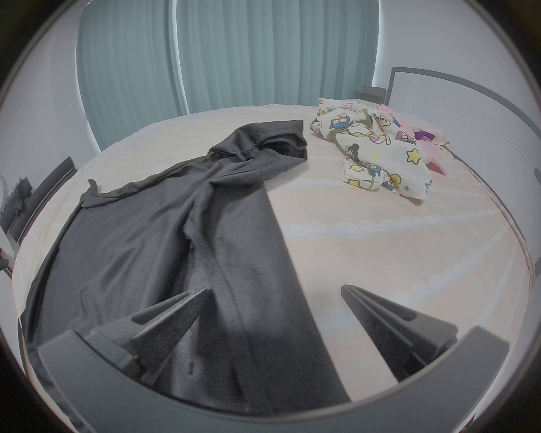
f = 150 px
- please estimate depth for the surface at (364,212)
Use centimeters. Format: JSON
- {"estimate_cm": 14.9}
- How much further from the camera does the surface at (293,113) appear to be than the surface at (208,274)? Use centimeters. Format: JSON
- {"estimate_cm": 46.9}
- Give an estimate of the distance between the surface at (301,103) and the surface at (293,113). Use centimeters. Format: JSON
- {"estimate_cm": 85.0}
- What's the length of the vector from the surface at (315,181) to the surface at (287,323)? Use centimeters. Format: JSON
- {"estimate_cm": 16.7}
